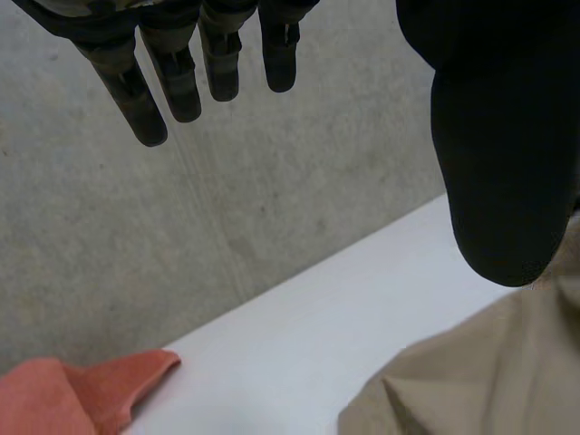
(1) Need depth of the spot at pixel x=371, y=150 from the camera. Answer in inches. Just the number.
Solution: 32.4
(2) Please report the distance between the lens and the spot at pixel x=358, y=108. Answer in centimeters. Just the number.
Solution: 80.1
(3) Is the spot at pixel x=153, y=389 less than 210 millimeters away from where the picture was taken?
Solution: no
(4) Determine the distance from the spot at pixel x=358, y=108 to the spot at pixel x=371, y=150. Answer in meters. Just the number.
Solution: 0.100
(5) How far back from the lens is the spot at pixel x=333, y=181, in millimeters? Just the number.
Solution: 775
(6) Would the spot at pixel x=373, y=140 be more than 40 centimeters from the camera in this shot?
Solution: yes
